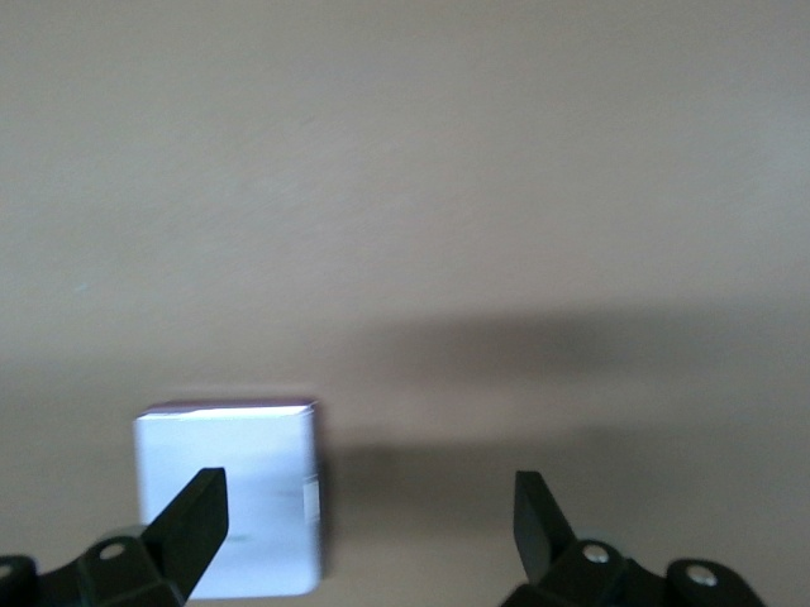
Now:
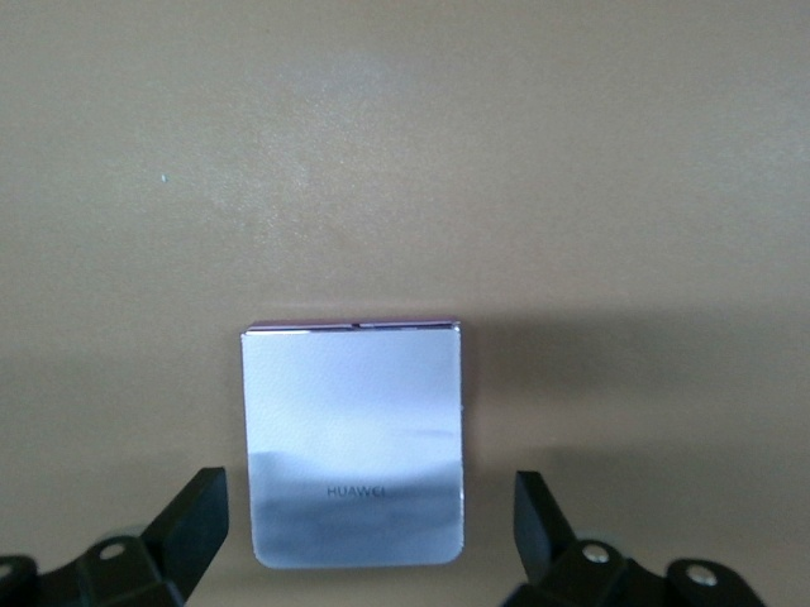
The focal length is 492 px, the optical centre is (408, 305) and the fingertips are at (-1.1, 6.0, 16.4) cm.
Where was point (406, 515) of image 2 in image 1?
[265, 557]
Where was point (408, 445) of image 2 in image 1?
[269, 502]
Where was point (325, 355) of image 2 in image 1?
[205, 433]
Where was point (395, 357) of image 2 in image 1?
[260, 432]
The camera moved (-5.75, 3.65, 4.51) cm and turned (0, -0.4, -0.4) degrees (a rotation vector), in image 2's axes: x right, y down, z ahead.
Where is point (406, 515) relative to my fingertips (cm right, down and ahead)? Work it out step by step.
In image 1: (265, 557)
Lens distortion: small
Corrected for the turn = (265, 557) rotated by (0, 0.4, 0.4) degrees = (267, 556)
Disparity in x = 267 - 406 = -139 px
Pixels from centre = 267 - 408 = -141 px
Depth = (focal length × move right - pixels from centre × move ahead) / disparity = (492 × (-5.75) - (-141) × 4.51) / (-139) = (-2829 - (-635.91)) / (-139) = -2193.09 / (-139) = 15.8 cm
Right of the camera = (x - centre x) × depth / focal length = (406 - 408) × 15.8 / 492 = -0.1 cm
Down from the camera = (y - centre y) × depth / focal length = (515 - 305) × 15.8 / 492 = 6.7 cm
Offset = (right, down, depth) - fingertips = (-0.1, 6.7, 15.8) - (-1.1, 6.0, 16.4) = (1.0, 0.7, -0.6) cm
Between the fingers? yes
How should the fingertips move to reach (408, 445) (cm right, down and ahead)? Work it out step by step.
In image 1: (269, 502)
Lens distortion: small
Corrected for the turn = (269, 502) rotated by (0, 0.4, 0.4) degrees = (271, 501)
Disparity in x = 271 - 408 = -137 px
Pixels from centre = 271 - 408 = -137 px
Depth = (focal length × move right - pixels from centre × move ahead) / disparity = (492 × (-5.75) - (-137) × 4.51) / (-137) = (-2829 - (-617.87)) / (-137) = -2211.13 / (-137) = 16.1 cm
Right of the camera = (x - centre x) × depth / focal length = (408 - 408) × 16.1 / 492 = 0.0 cm
Down from the camera = (y - centre y) × depth / focal length = (445 - 305) × 16.1 / 492 = 4.6 cm
Offset = (right, down, depth) - fingertips = (0.0, 4.6, 16.1) - (-1.1, 6.0, 16.4) = (1.1, -1.4, -0.3) cm
Between the fingers? maybe
